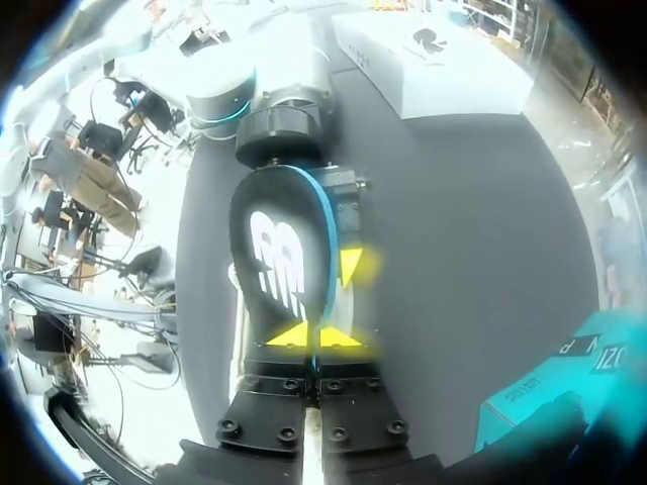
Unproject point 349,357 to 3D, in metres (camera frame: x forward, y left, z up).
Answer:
(0.081, -0.014, -0.048)

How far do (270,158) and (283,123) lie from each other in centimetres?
3.4

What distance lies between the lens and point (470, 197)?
205 mm

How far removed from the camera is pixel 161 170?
175.2 centimetres

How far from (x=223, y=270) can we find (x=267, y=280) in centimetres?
17.2

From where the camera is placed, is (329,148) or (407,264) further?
(329,148)

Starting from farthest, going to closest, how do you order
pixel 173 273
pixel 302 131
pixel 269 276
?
pixel 173 273
pixel 302 131
pixel 269 276

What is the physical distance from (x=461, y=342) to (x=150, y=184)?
2.66m

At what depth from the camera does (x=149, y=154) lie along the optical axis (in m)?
2.04

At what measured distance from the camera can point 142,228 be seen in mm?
1574

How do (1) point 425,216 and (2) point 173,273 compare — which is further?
(2) point 173,273

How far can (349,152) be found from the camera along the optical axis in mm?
263

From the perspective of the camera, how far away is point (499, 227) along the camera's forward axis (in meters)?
0.18

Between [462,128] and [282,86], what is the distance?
0.863 ft

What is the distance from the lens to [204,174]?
1.078ft

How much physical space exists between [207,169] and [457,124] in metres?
0.42

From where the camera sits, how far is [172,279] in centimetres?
85.2

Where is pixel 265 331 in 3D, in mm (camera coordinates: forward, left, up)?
(119, 31, -53)

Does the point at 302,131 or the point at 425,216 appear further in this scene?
the point at 425,216

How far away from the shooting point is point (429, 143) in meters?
0.24

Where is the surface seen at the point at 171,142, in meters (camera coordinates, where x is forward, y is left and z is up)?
(1.827, 1.668, 1.171)

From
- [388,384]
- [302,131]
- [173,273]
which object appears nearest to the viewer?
[302,131]

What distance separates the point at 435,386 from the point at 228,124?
1.487 feet
